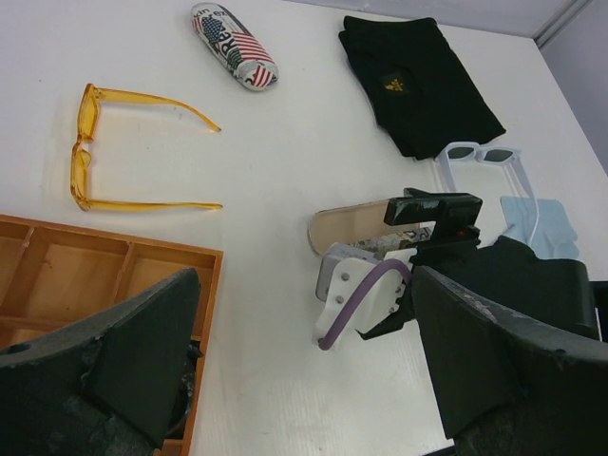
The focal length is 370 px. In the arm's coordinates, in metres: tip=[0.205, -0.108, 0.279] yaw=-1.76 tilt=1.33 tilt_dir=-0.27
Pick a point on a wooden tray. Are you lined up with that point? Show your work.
Wooden tray: pixel (64, 273)
Spot straight below the gripper: (232, 353)
Error right in the image ≈ -0.172 m
Error up in the image ≈ 0.072 m
Image right, in the arm's axes = (cos(yaw), sin(yaw)) = (cos(-1.76), sin(-1.76)) = (-0.188, -0.982)
Image up, in the arm's axes = (-sin(yaw), cos(yaw)) = (0.982, -0.188)
Move = error right · image right + error up · image up = -0.172 · (-0.188, -0.982) + 0.072 · (0.982, -0.188) = (0.103, 0.155) m
New position = tip + move = (0.205, -0.108) + (0.103, 0.155) = (0.308, 0.047) m
Distance to move = √(0.103² + 0.155²) = 0.186 m
Lined up (within 0.02 m)? 0.186 ≥ 0.02, so no
